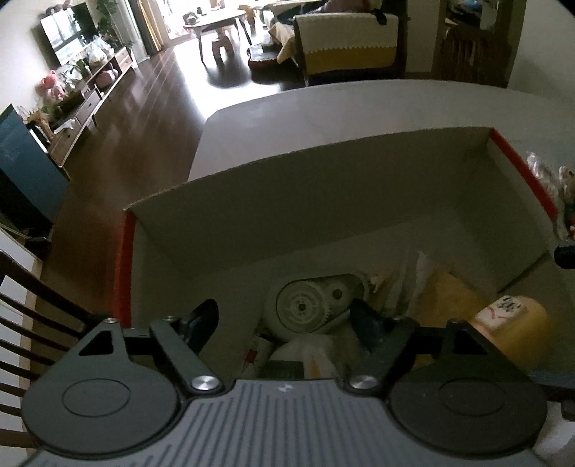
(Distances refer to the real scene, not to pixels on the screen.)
spatial distance point [154, 148] to point [102, 47]: 2.29 meters
camera-to-point [162, 345] distance: 0.08 meters
camera range to point [189, 114]: 1.82 meters
farther item, point [67, 209] vs point [149, 93]: Point [149, 93]
measured depth of point [102, 47]: 2.10 meters
distance camera to point [154, 148]: 1.65 meters
